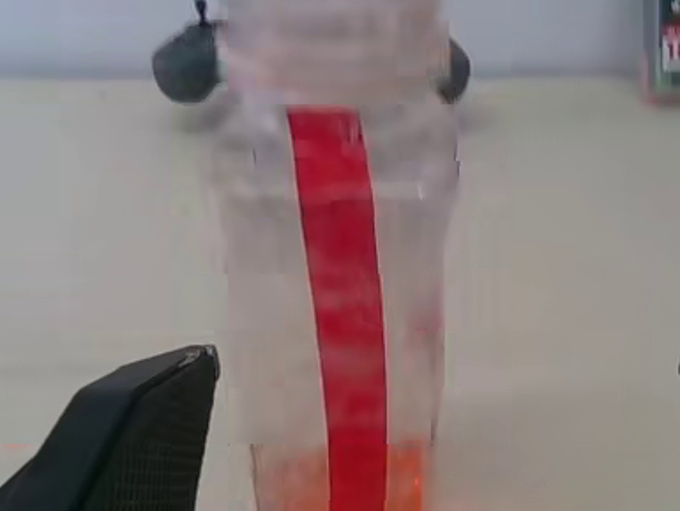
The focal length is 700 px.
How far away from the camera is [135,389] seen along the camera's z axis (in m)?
0.079

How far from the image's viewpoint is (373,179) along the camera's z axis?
0.123m

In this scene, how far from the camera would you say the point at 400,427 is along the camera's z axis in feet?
0.472

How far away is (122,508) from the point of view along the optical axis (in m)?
0.070

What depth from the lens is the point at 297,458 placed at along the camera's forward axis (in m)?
0.148

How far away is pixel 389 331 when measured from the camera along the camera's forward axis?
0.436 ft

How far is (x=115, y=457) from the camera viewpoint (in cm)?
7.0

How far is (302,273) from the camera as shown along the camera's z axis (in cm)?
12.8

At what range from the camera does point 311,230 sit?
0.410 ft
